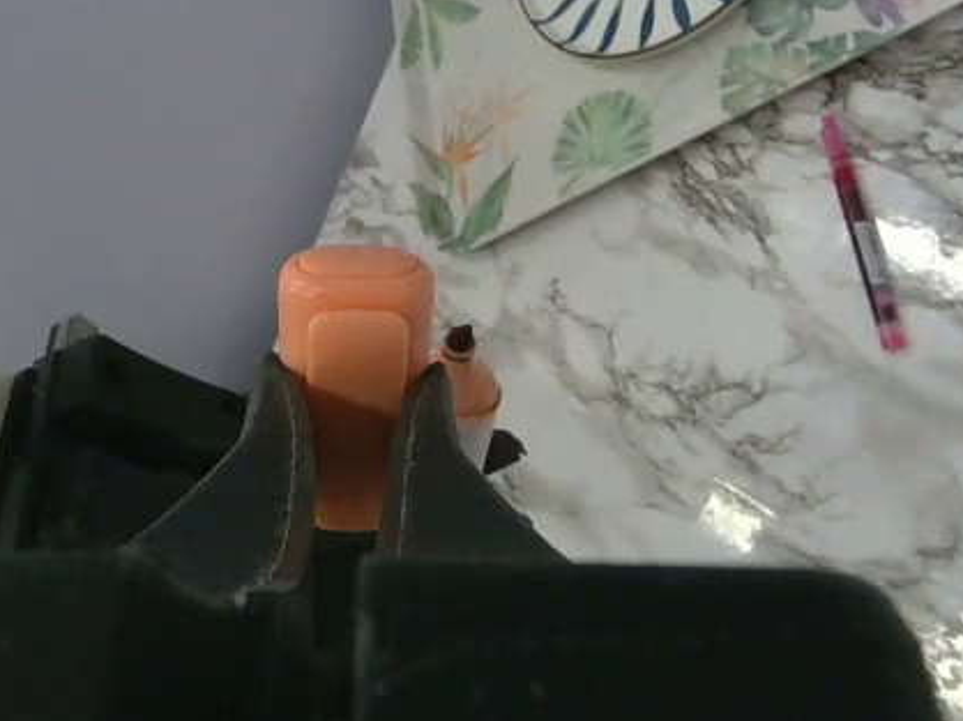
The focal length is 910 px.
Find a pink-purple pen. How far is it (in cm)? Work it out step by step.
Pixel: (853, 208)
Edges: (828, 115), (897, 349)
Span in the image = √((897 − 828)² + (349 − 115)²) = 244 px
Actual span ≈ 11.5 cm
Distance from the camera = focal length × actual span ÷ span in the image = 910 × 11.5 ÷ 244 = 42.9 cm
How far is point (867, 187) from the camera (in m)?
0.41
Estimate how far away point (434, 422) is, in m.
0.12
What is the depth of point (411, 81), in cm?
66.2
